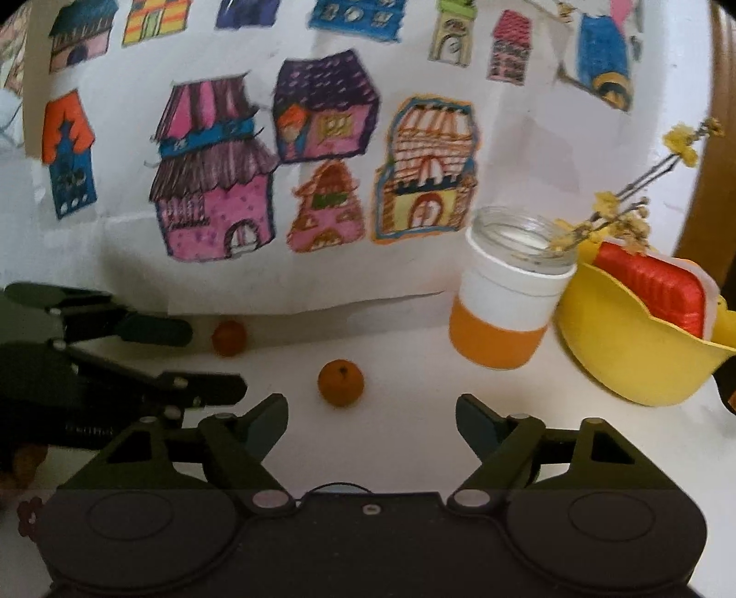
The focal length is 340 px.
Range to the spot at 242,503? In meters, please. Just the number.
0.053

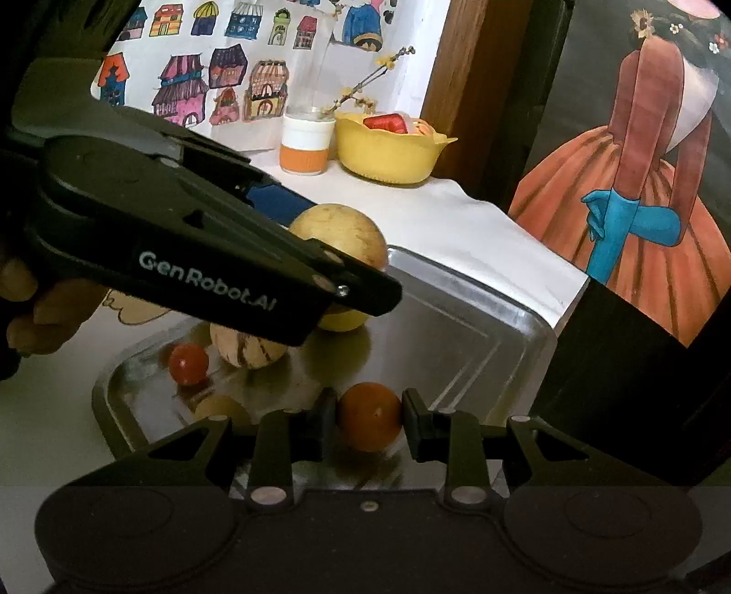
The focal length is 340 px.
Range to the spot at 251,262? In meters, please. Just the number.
0.071

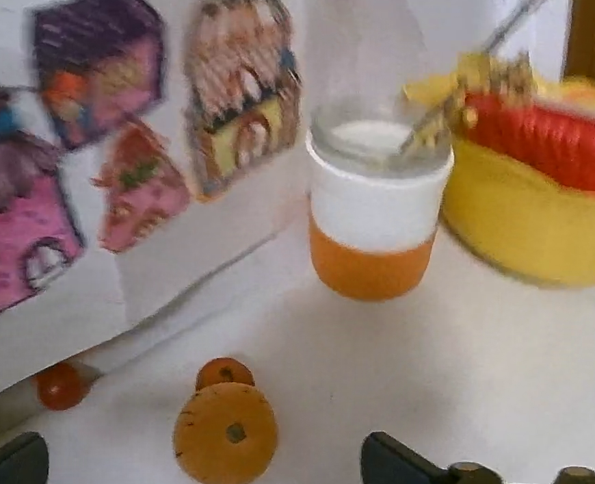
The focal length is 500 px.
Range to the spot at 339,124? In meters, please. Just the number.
0.281

